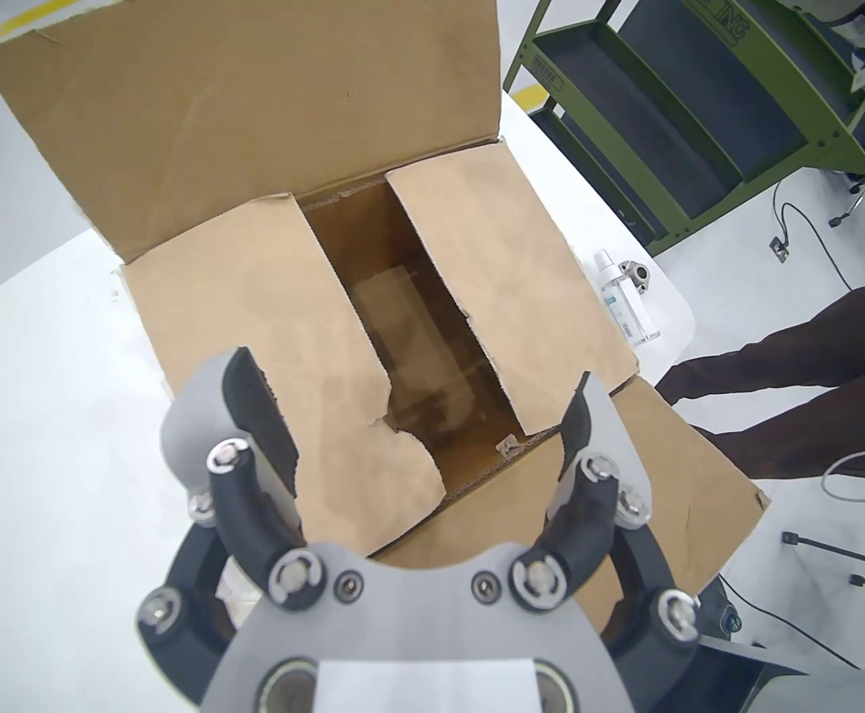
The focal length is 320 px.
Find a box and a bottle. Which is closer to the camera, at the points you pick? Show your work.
Box: pixel (301, 181), depth ≈ 22.7 cm
Bottle: pixel (620, 296), depth ≈ 42.8 cm
Depths: 22.7 < 42.8
Answer: box
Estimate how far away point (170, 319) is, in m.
0.196
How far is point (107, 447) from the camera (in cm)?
30.8
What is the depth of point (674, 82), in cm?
83.6
